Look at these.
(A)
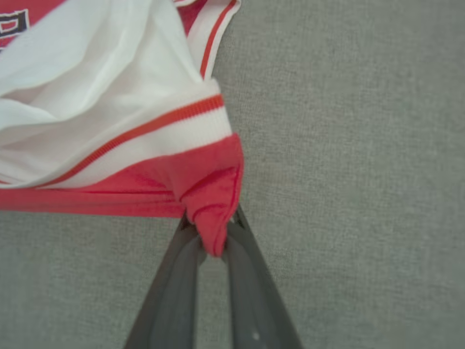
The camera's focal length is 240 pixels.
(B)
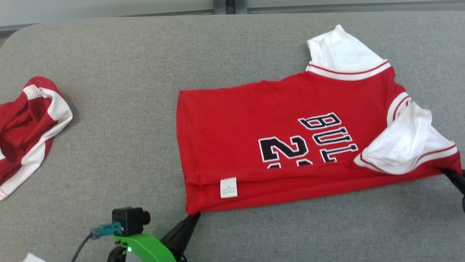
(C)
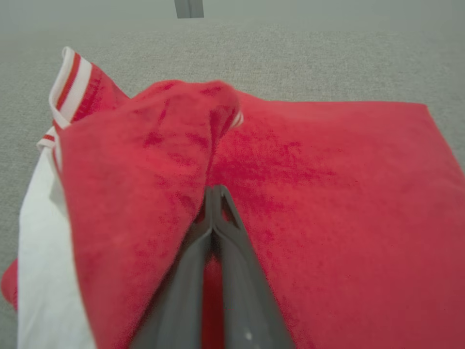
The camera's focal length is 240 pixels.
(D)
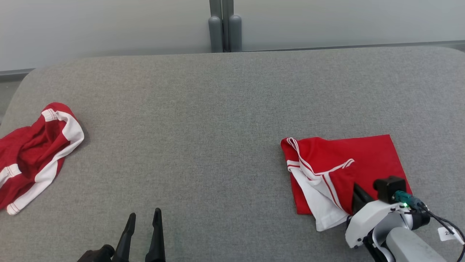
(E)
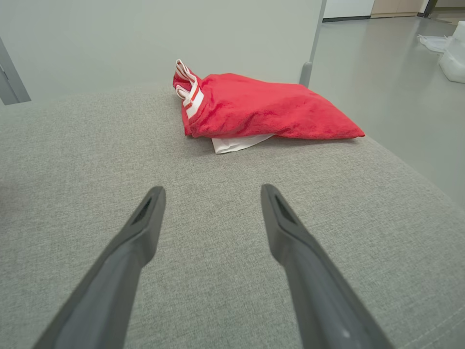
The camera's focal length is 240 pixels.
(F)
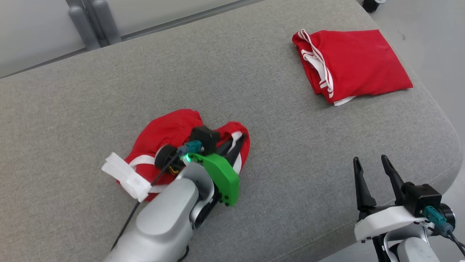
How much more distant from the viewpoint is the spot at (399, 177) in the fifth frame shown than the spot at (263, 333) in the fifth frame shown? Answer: Looks like 4.4 inches.
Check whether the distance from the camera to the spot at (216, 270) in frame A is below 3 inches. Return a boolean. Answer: false
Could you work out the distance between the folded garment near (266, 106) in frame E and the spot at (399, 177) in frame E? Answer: 6.0 inches or so.
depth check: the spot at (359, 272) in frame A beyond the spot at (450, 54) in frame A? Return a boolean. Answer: false
